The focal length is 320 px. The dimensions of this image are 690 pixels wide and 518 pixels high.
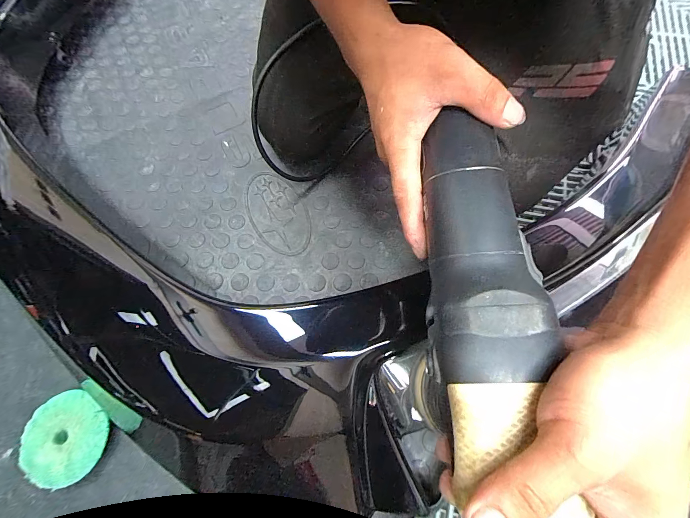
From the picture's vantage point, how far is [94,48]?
61.5 centimetres

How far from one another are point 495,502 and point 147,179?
1.865 feet

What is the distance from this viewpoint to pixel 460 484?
0.16 m

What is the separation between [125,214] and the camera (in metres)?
0.47

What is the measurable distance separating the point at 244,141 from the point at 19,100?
33.0 centimetres

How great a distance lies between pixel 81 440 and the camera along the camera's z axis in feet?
1.18

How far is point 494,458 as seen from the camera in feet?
0.50

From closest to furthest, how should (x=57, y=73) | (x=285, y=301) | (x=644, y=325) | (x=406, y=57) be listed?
(x=644, y=325), (x=406, y=57), (x=285, y=301), (x=57, y=73)

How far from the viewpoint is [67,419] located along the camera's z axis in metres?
0.37

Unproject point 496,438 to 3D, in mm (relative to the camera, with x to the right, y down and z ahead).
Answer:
(75, 88, 157)

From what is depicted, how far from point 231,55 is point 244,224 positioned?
35.2 cm

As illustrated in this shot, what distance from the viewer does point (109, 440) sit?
36.5 cm

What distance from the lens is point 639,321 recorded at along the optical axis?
0.15 m

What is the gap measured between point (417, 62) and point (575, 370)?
7.99 inches

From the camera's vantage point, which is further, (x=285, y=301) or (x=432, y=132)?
(x=285, y=301)

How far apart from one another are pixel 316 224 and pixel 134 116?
373 millimetres

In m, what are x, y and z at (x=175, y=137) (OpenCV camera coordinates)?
(-0.280, -0.201, 0.535)

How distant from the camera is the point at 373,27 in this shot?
0.23 m

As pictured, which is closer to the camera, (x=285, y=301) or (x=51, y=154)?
(x=285, y=301)

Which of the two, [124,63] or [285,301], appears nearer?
[285,301]

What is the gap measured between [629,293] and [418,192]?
135mm

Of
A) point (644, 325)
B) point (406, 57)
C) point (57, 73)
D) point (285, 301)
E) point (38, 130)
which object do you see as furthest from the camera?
point (57, 73)

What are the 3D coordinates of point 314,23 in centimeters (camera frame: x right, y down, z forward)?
(-3.4, -25.9, 35.4)
